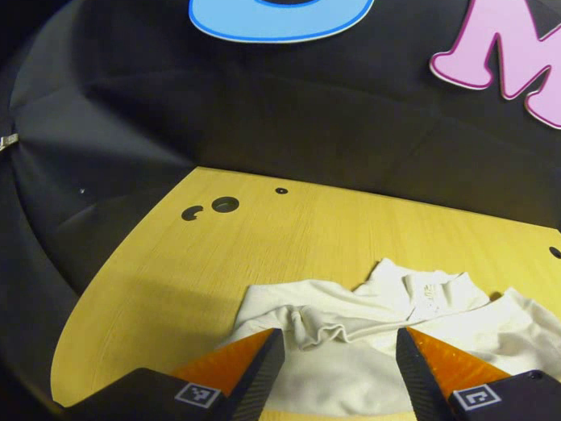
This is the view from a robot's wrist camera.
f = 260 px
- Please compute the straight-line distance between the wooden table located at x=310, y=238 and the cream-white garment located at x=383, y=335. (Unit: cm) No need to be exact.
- Best guess: 22 cm.
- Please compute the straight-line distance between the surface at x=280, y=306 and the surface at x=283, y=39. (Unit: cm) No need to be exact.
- Best guess: 42 cm.
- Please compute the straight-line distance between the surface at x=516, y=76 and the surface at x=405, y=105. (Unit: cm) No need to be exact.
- Best guess: 22 cm.
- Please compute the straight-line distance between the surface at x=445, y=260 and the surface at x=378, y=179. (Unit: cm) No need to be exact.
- Best guess: 23 cm.
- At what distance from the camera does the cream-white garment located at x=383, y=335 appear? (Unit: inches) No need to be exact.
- The depth is 10 in.
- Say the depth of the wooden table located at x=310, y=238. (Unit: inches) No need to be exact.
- Maybe 17 in.
